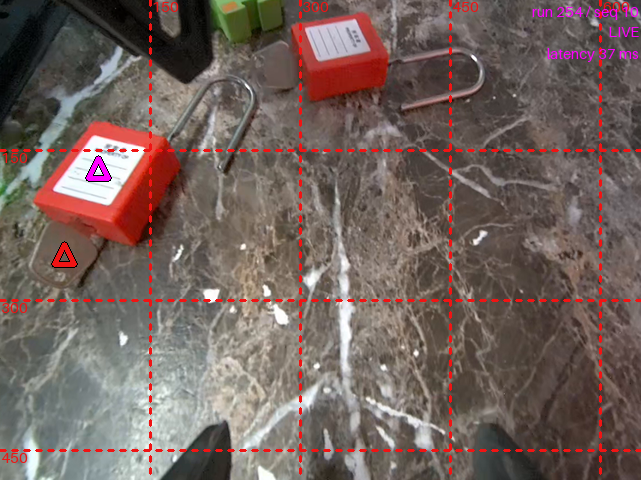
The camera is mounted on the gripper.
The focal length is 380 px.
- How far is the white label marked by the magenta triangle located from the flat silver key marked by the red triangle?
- 3.8cm
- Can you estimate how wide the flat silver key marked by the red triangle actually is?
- 2.7cm
